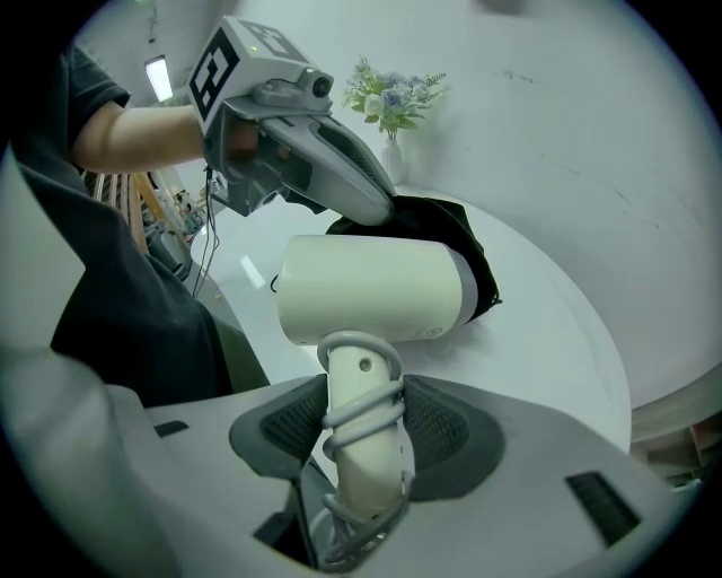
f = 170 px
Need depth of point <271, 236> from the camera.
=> 32.7 cm.
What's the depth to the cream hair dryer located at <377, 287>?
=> 9.9 cm.
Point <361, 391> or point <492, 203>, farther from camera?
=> Point <492, 203>.
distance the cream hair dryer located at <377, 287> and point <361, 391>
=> 6.1 cm.
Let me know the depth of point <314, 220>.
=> 35.0 cm.
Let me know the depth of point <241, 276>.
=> 25.9 cm.
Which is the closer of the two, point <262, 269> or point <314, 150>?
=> Point <314, 150>.
